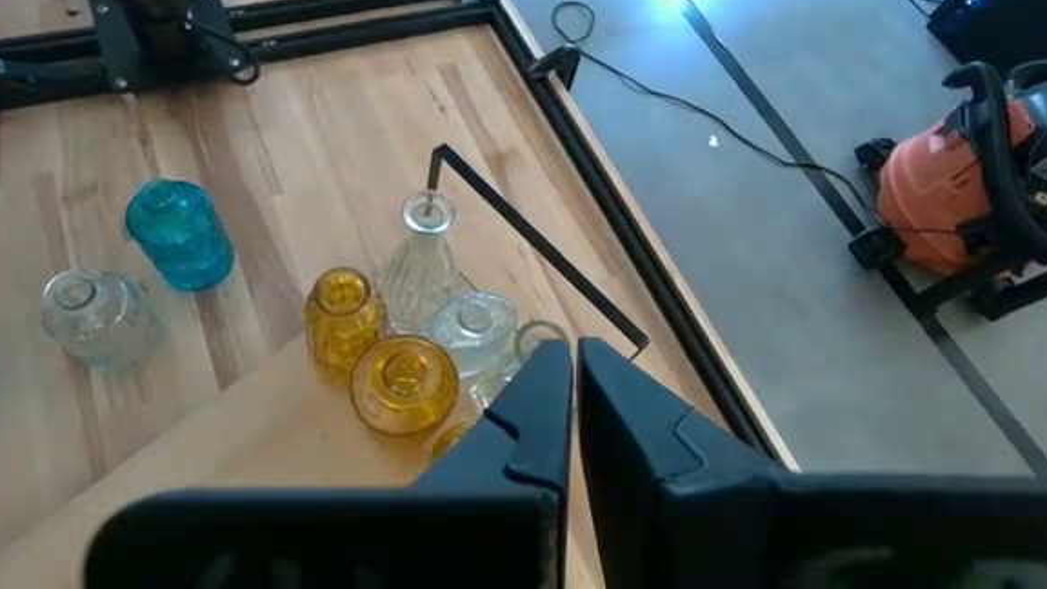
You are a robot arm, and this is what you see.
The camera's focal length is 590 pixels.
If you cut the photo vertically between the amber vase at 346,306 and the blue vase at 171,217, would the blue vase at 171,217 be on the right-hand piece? no
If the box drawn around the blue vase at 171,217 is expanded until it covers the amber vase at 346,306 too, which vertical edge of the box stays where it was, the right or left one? left
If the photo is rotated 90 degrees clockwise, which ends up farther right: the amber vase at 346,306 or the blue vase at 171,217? the blue vase
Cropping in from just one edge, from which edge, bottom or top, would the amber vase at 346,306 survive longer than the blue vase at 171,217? top
